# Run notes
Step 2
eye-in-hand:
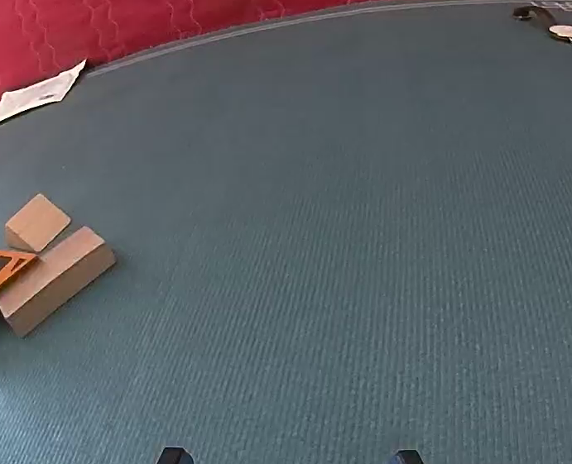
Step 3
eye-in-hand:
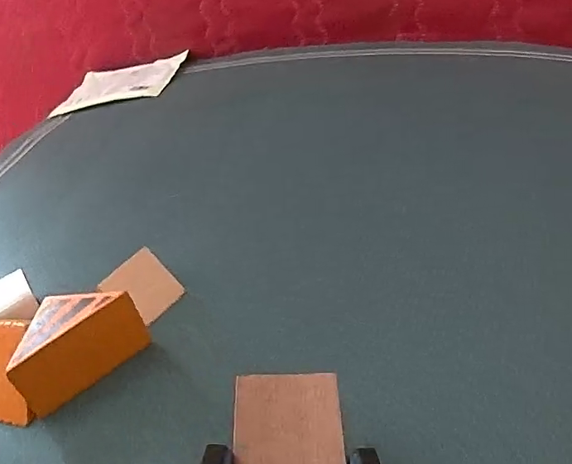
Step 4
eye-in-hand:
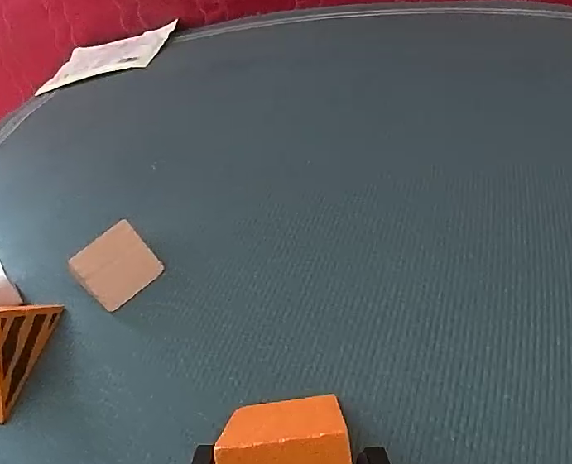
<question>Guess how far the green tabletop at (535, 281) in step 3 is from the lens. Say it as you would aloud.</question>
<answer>One hundred ninety-five millimetres</answer>
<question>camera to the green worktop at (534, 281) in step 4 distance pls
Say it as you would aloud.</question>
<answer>One hundred sixty-one millimetres</answer>
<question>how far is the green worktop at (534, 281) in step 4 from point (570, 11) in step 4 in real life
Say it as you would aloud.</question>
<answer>Three hundred sixty-one millimetres</answer>
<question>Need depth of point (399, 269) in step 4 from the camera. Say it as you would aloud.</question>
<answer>One hundred seventy-nine millimetres</answer>
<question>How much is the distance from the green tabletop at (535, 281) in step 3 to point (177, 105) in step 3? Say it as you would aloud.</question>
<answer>Three hundred forty-eight millimetres</answer>
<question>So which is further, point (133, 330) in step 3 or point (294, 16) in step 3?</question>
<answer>Point (294, 16) in step 3</answer>
